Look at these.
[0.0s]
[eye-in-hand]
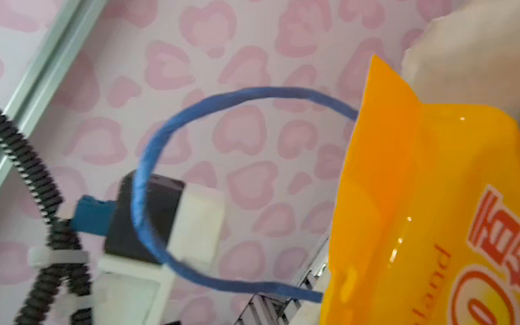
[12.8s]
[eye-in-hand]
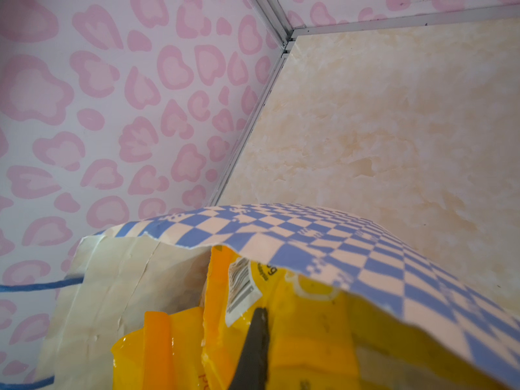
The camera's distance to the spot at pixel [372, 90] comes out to 35 cm.
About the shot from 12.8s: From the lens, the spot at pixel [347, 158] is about 34 cm away.
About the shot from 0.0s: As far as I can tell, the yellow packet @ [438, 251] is 11 cm from the camera.
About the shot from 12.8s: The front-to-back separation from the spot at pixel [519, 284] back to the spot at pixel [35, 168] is 16 cm.
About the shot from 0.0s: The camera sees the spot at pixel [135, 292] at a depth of 19 cm.
